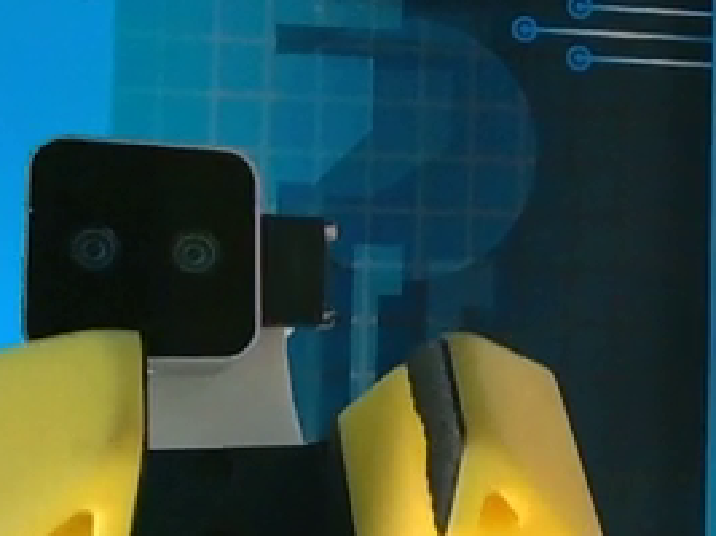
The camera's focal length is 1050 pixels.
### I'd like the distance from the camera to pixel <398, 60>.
About 728 millimeters.

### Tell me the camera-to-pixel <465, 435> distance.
About 114 millimeters.

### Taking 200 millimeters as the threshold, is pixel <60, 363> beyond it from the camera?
No.

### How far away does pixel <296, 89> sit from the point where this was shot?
About 727 millimeters.

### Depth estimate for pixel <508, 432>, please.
About 117 millimeters.

